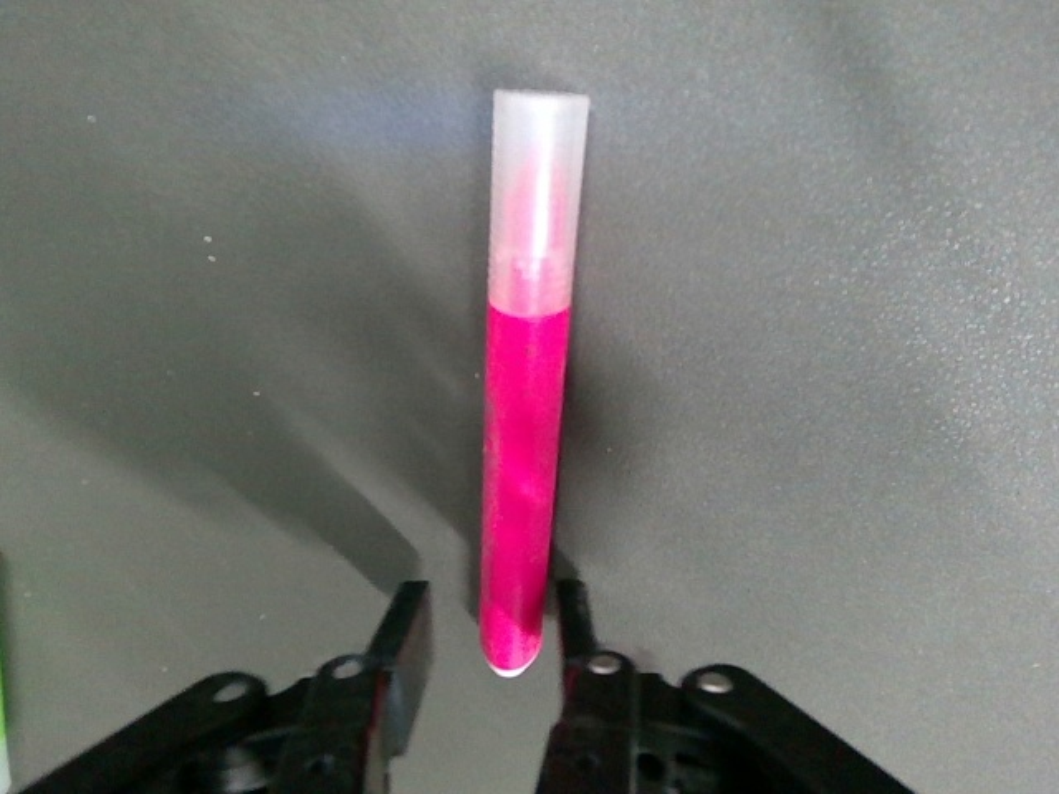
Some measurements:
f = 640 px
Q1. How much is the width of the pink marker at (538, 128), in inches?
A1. ~0.6 in

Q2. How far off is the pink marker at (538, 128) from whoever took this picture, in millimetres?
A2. ~99 mm

